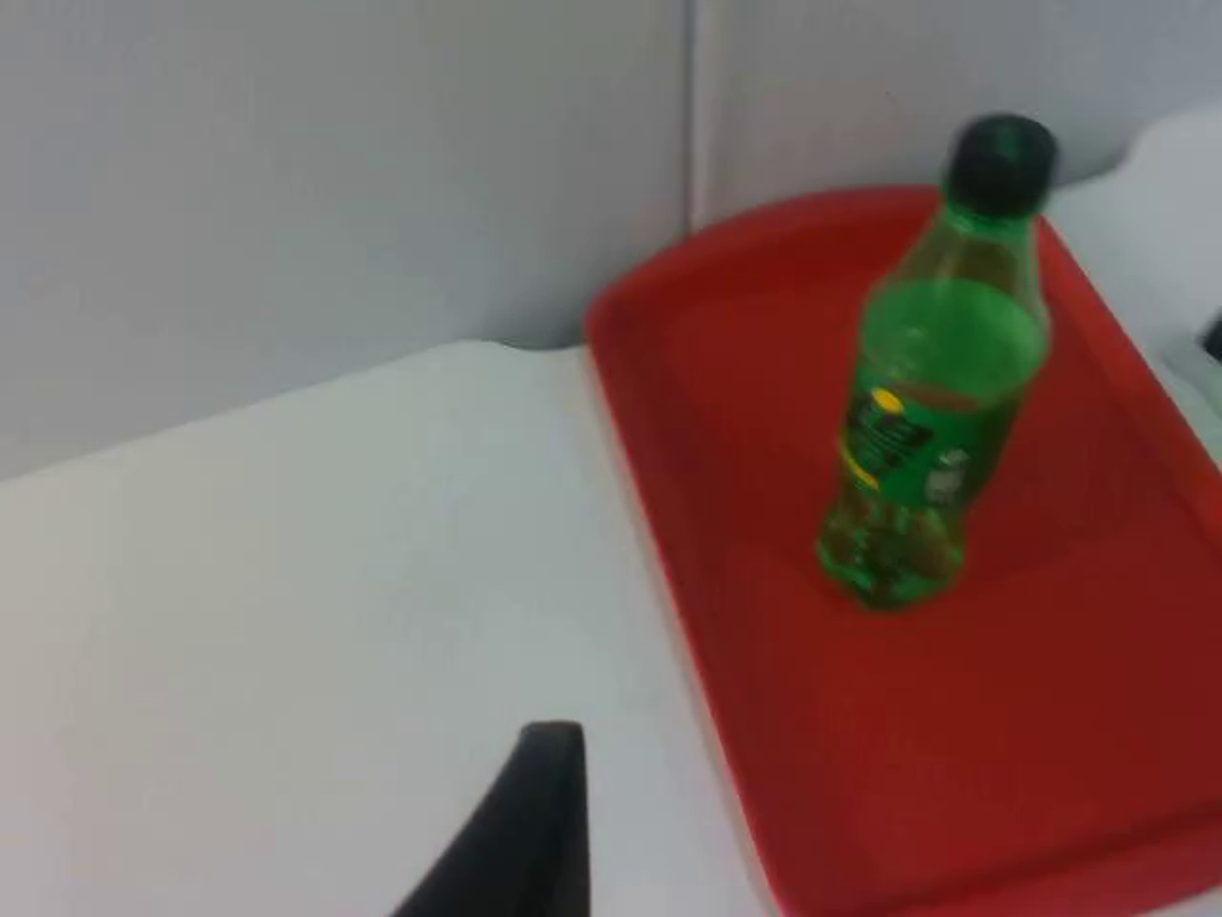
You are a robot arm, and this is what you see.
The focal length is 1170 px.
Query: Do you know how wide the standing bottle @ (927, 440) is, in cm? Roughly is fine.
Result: 6 cm.
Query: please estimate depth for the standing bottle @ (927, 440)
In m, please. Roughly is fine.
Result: 0.40 m.
